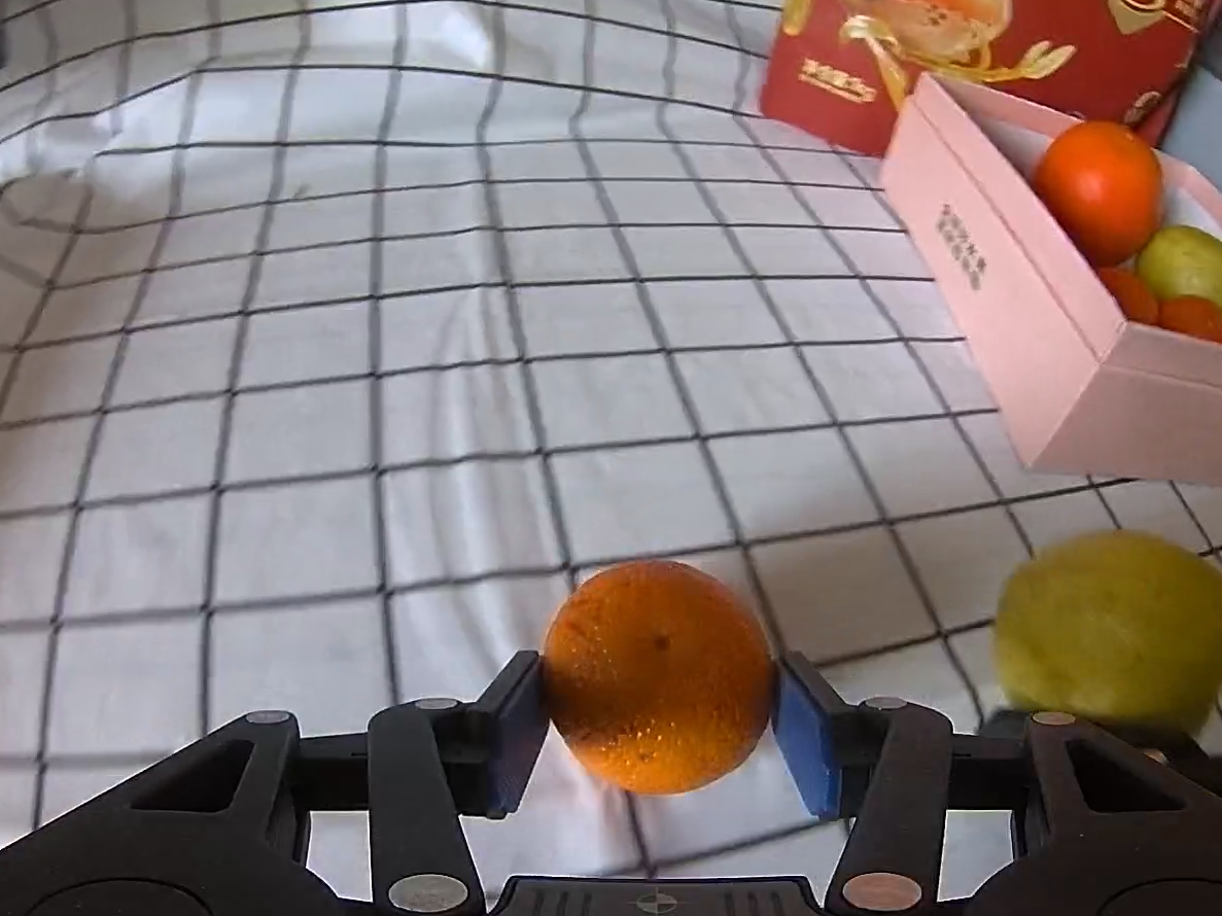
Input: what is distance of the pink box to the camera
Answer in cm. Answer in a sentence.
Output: It's about 21.4 cm away.
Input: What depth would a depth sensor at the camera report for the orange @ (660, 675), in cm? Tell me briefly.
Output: Roughly 12.6 cm.
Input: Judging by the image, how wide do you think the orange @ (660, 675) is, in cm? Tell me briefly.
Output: Just about 4.0 cm.
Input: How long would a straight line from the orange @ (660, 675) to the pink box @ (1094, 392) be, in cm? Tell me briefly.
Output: Best guess: 17.5 cm.
